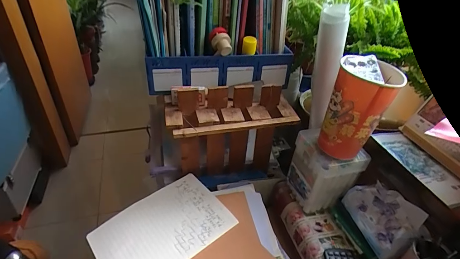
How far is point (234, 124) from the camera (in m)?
0.589
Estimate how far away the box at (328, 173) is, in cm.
64.9
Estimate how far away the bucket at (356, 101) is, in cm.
54.6
